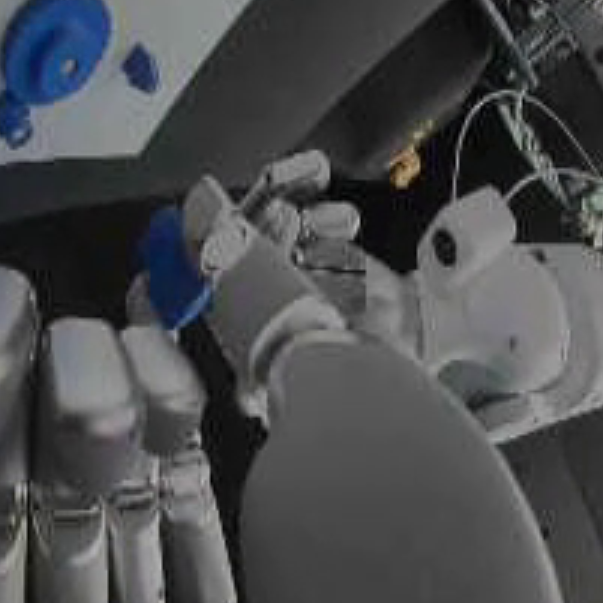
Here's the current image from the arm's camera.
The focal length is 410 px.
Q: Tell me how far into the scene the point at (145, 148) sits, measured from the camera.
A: It's roughly 14.3 inches from the lens.
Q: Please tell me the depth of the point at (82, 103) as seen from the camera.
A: Estimated at 9.3 inches.
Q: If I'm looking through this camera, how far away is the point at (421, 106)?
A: 49.3 inches.
